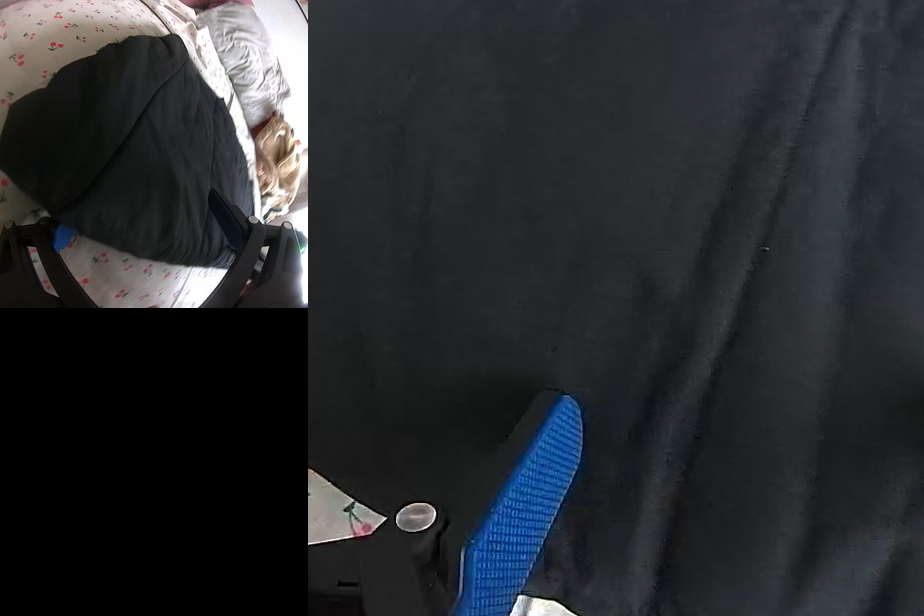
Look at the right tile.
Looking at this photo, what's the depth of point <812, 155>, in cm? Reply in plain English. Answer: 12.6 cm or so.
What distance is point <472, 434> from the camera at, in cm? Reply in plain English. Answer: Around 13.2 cm.
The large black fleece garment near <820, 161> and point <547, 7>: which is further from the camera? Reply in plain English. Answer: point <547, 7>
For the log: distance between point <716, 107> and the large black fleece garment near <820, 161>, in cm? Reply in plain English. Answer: roughly 2.9 cm
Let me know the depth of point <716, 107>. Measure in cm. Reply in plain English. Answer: Looks like 13.6 cm.
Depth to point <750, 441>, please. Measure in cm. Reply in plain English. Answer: It's 11.4 cm away.
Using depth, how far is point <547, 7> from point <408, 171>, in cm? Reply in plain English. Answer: Approximately 6.3 cm.
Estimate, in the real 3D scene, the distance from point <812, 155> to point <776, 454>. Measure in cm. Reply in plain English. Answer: Somewhere around 6.7 cm.
